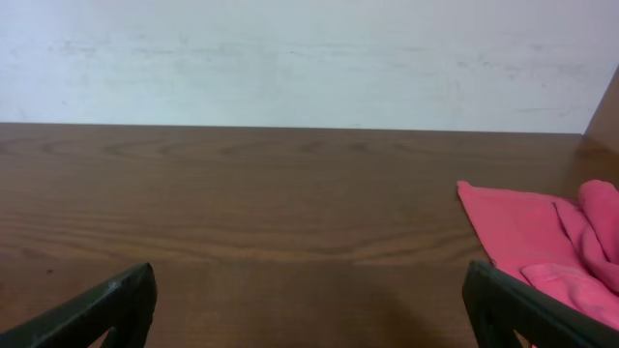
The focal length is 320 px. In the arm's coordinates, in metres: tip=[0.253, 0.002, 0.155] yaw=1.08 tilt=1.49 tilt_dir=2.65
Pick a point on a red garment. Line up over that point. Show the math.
Red garment: pixel (548, 236)
Spot straight below the gripper: below the picture
Gap right in the picture ≈ 0.268 m
Gap up in the picture ≈ 0.205 m
Picture right, in the arm's axes = (cos(yaw), sin(yaw)) = (cos(1.08), sin(1.08)) = (0.471, 0.882)
Picture up, in the arm's axes = (-sin(yaw), cos(yaw)) = (-0.882, 0.471)
Move = gap right * picture right + gap up * picture up = 0.268 * (0.471, 0.882) + 0.205 * (-0.882, 0.471) = (-0.055, 0.333) m
Target = tip + move = (0.253, 0.002) + (-0.055, 0.333) = (0.198, 0.335) m
Length of the move = sqrt((-0.055)^2 + 0.333^2) = 0.338 m
Lined up before the move (within 0.02 m)? 0.338 >= 0.02, so no
